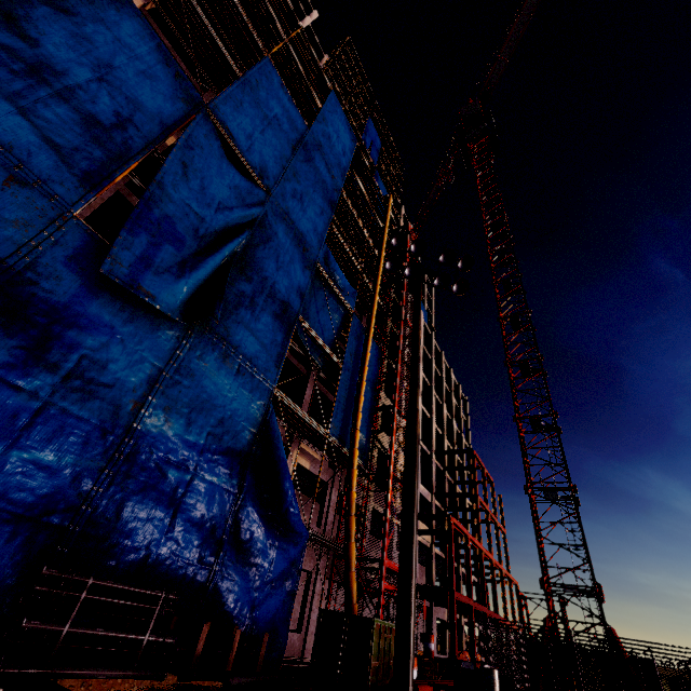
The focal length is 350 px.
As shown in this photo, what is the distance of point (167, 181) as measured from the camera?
10.7 metres

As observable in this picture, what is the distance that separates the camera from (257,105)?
1650cm

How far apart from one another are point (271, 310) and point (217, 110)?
8.28 m

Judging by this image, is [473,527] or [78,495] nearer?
[78,495]

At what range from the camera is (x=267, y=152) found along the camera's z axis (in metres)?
16.4

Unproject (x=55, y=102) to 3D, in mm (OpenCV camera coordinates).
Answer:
(-7224, -6067, 8609)

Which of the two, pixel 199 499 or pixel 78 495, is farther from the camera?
pixel 199 499

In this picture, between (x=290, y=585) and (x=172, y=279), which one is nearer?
(x=172, y=279)

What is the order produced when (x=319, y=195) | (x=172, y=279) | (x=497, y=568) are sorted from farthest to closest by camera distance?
(x=497, y=568), (x=319, y=195), (x=172, y=279)

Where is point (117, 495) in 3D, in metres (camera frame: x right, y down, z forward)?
(-5.27, 3.45, 7.98)

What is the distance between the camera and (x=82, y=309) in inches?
321

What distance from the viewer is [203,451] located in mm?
10141

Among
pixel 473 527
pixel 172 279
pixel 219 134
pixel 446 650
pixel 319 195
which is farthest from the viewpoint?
pixel 473 527

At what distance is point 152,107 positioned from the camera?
36.6 feet

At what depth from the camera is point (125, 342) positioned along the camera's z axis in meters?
8.87

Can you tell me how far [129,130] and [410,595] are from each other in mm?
13859

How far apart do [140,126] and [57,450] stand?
31.3ft

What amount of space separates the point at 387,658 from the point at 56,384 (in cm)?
1304

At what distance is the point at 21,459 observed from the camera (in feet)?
22.0

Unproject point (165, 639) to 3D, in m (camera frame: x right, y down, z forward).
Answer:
(-3.62, 5.92, 6.96)

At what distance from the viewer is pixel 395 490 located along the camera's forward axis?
60.0 ft

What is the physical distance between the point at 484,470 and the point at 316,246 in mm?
28463

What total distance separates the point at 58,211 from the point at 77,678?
9.25 meters
